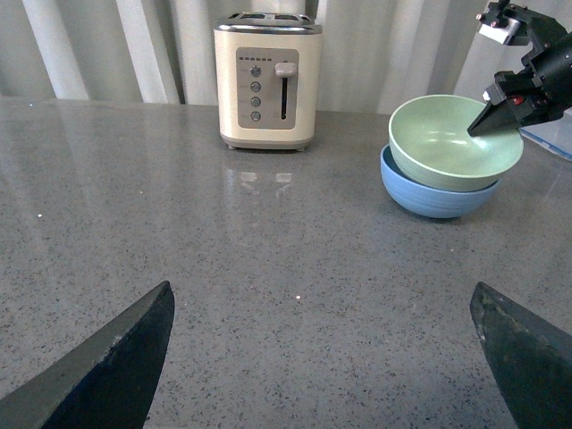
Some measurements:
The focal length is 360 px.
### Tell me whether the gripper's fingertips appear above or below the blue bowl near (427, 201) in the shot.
Below.

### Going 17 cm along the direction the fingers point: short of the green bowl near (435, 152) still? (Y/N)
Y.

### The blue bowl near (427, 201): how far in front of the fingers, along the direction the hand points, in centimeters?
Roughly 26.3 cm.

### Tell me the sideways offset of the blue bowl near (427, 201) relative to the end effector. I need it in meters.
Right: 0.144 m.

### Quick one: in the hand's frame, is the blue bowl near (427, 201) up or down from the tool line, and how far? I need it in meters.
Down: 0.105 m.

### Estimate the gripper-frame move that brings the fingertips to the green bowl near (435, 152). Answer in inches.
Right: 7.2 in; down: 3.2 in; forward: 14.0 in.

